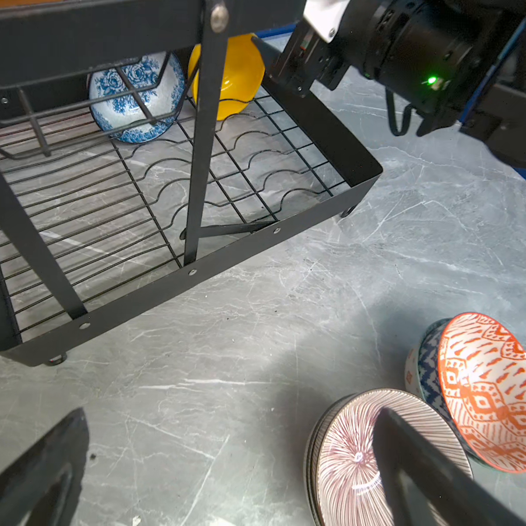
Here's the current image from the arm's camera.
Q1. Please give the horizontal and the vertical move that line up the jaws with the blue-white floral bowl @ x=116, y=112. Reply in plain English.
A1. Move 14.4 centimeters left and 7.3 centimeters up to align with the blue-white floral bowl @ x=116, y=112.

